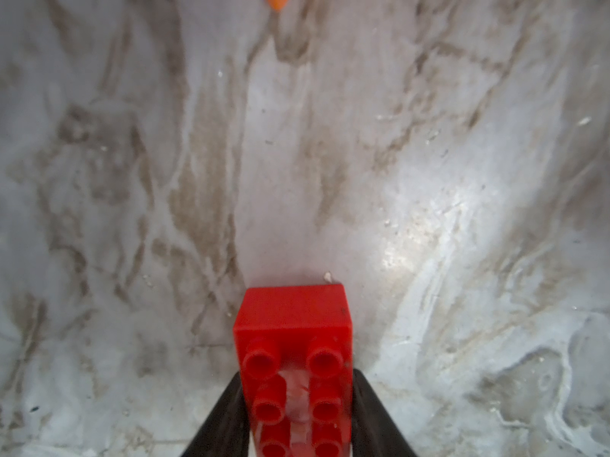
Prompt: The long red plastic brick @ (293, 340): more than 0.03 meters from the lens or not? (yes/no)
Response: Yes.

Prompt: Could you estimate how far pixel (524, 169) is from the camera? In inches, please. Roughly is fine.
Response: 3 inches.

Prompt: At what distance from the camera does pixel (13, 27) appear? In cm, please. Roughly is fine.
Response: 6 centimeters.

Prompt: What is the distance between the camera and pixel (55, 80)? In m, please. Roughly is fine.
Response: 0.07 meters.

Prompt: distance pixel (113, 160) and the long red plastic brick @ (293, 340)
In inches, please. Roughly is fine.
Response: 3 inches.

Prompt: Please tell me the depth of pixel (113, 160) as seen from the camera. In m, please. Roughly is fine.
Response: 0.07 meters.

